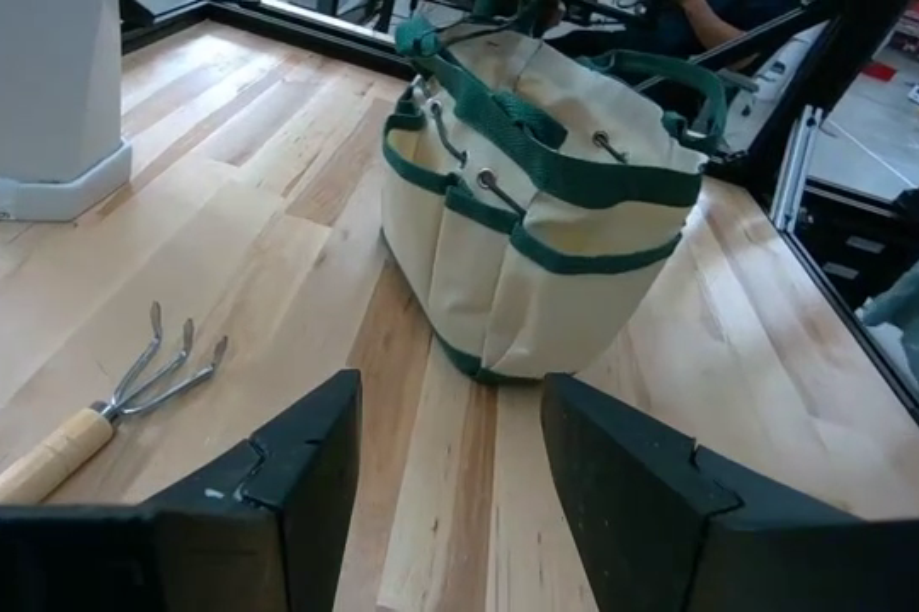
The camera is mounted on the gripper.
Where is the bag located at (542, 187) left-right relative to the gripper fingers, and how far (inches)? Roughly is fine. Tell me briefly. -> 2 in to the right.
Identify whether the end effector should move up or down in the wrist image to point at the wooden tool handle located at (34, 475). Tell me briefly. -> Shift down.
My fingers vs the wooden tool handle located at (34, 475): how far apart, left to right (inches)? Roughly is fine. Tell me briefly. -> For the wooden tool handle located at (34, 475): 6 in to the left.
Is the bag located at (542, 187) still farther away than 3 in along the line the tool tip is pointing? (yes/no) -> Yes
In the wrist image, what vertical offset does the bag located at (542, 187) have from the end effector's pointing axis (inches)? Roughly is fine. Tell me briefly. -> That's 1 in up, gripper frame.
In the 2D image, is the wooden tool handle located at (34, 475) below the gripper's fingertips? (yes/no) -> Yes.
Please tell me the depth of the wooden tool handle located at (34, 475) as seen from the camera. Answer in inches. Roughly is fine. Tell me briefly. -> Roughly 8 in.
